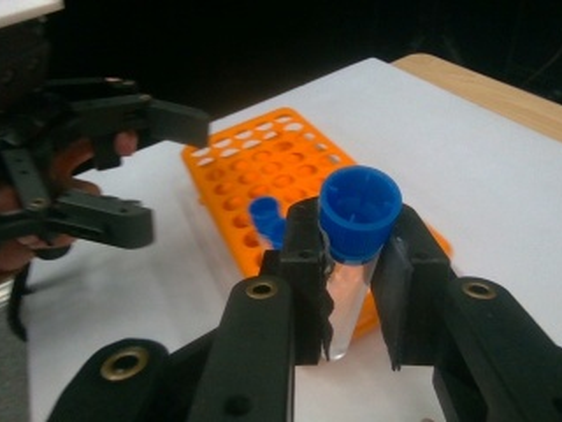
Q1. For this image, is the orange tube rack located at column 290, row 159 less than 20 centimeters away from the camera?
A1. No

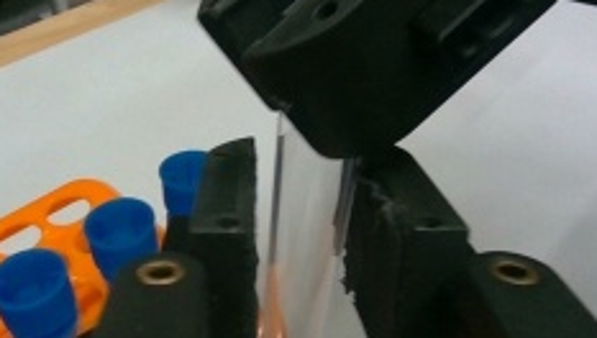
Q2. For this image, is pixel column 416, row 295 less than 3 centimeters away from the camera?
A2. No

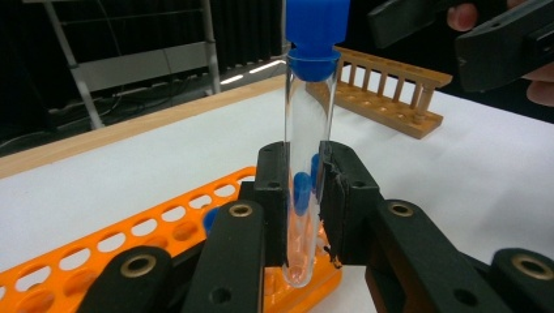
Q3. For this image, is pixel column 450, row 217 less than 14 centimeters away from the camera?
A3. No

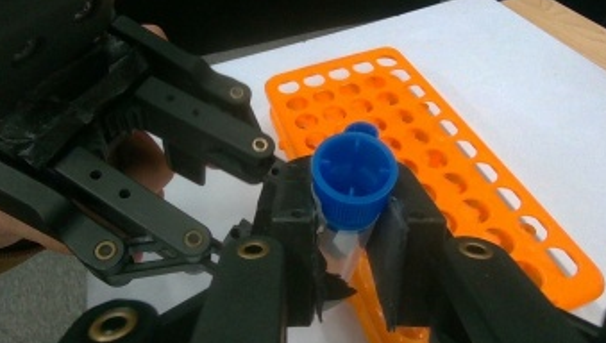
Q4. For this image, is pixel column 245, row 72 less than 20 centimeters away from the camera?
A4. No

